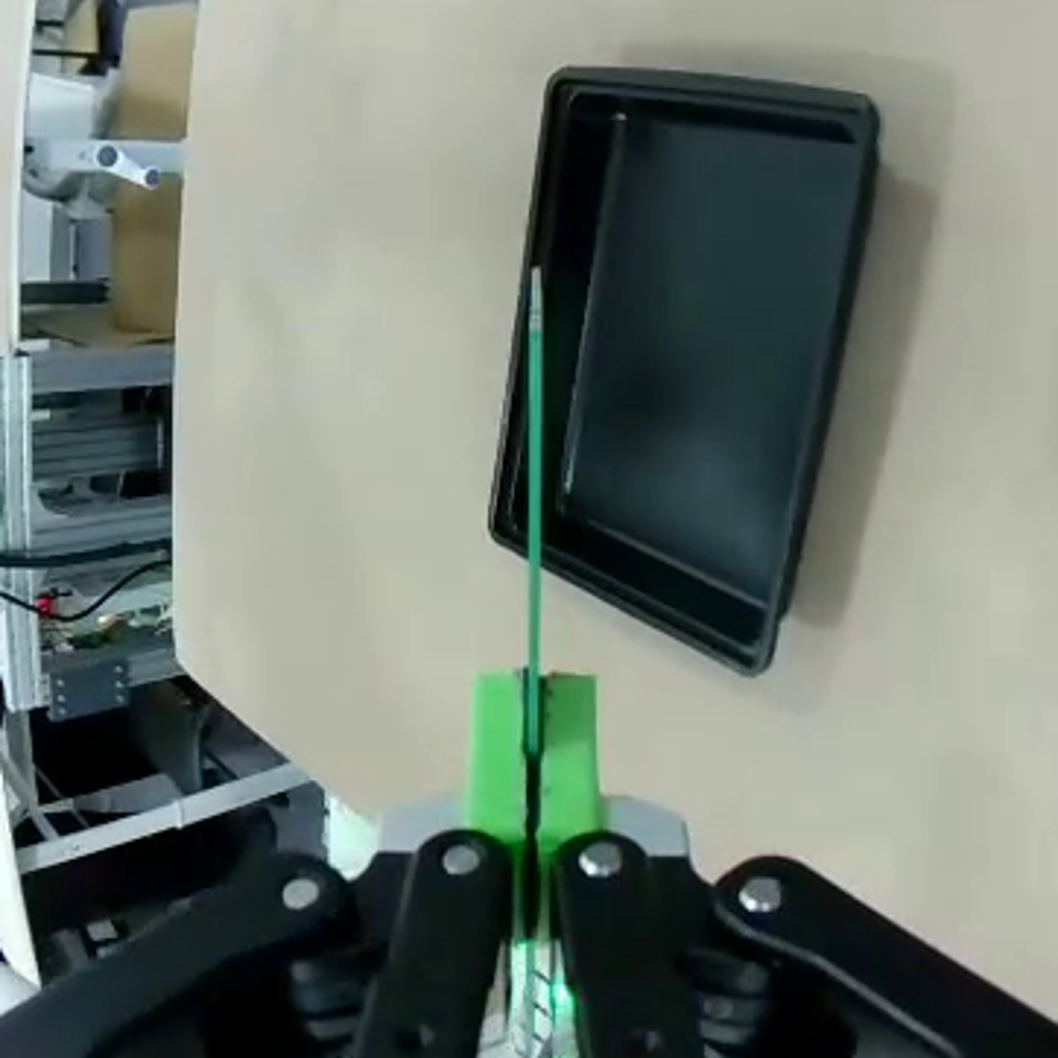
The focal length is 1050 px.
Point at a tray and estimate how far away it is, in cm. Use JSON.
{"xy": [702, 203], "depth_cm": 36.7}
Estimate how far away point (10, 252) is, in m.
1.38
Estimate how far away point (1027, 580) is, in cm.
29.6
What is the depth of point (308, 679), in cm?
59.4
